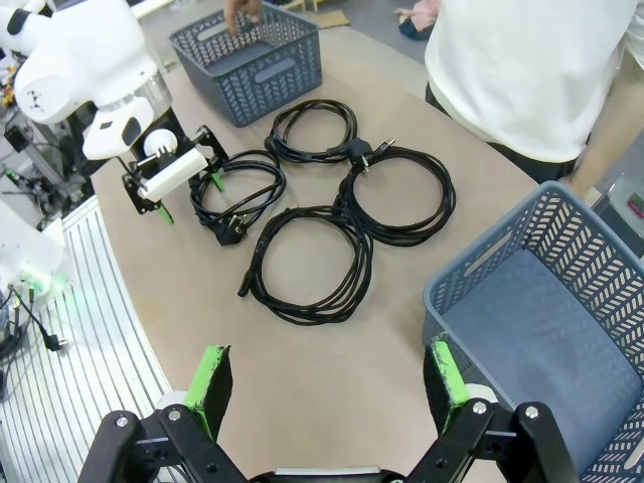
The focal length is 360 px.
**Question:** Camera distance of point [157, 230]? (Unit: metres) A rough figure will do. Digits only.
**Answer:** 0.55

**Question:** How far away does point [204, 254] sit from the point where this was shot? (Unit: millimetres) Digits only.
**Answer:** 512

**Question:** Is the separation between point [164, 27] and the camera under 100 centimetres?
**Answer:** no

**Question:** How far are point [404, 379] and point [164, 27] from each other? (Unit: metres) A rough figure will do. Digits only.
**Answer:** 2.66

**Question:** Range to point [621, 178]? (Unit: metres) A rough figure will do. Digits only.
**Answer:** 0.99

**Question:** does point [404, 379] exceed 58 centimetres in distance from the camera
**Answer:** no

